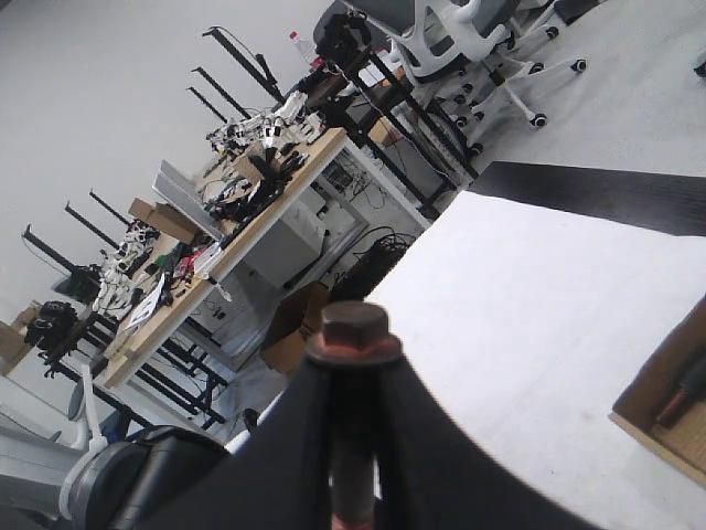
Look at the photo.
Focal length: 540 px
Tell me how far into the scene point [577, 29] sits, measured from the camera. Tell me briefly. Maybe 2.97 m.
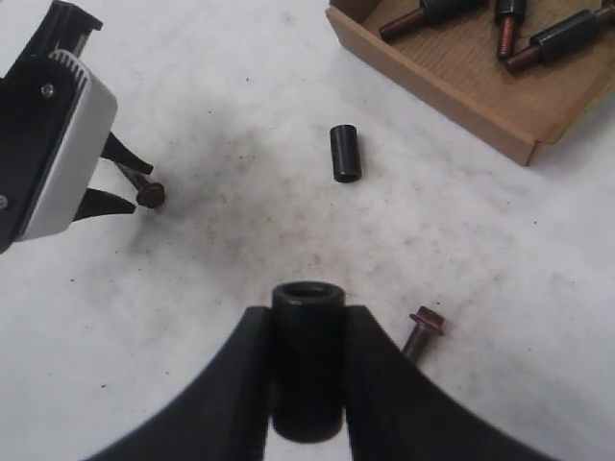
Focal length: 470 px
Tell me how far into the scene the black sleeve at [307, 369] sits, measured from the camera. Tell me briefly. Maybe 0.11 m.
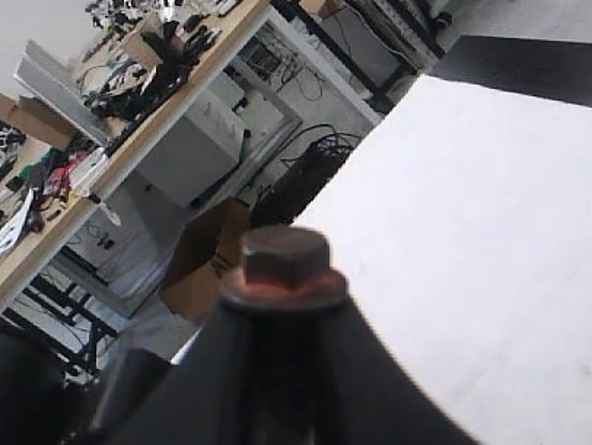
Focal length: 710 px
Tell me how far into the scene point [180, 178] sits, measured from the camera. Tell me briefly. Maybe 3.42 m.
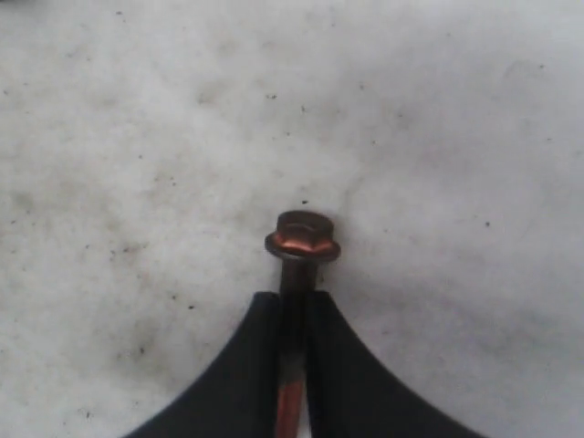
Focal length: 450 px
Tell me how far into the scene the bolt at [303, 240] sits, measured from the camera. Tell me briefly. Maybe 0.11 m.
